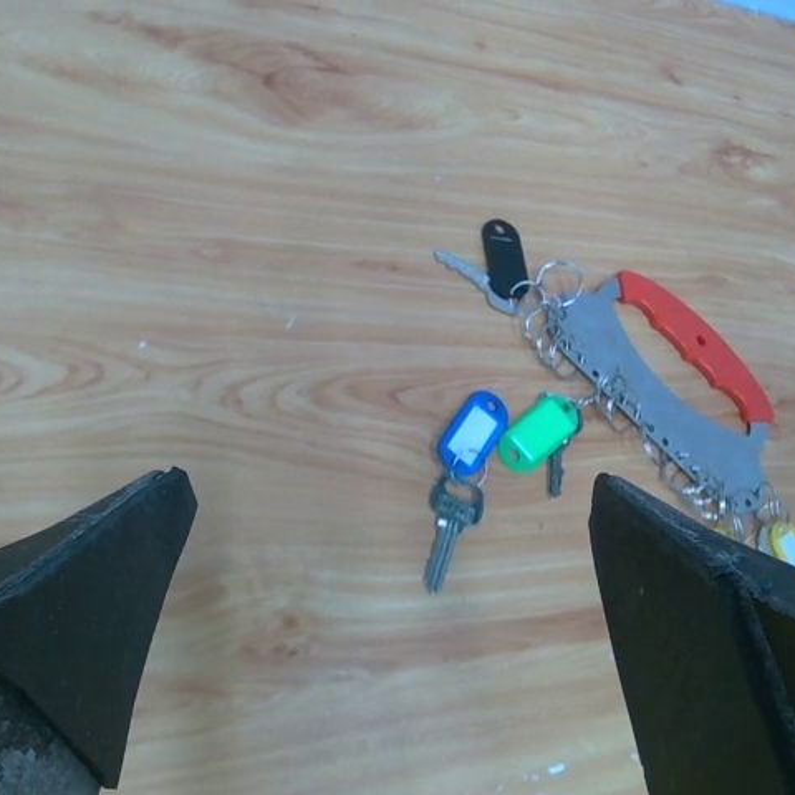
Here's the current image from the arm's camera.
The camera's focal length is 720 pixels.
1. Should the camera pan right to bring the yellow-tagged key at (782,534) to the centre of the shot?
yes
2. Imagine a barrier running down the right edge of the frame. Which would be nearer to it sideways, the green-tagged key at (544,429) or the yellow-tagged key at (782,534)?
the yellow-tagged key
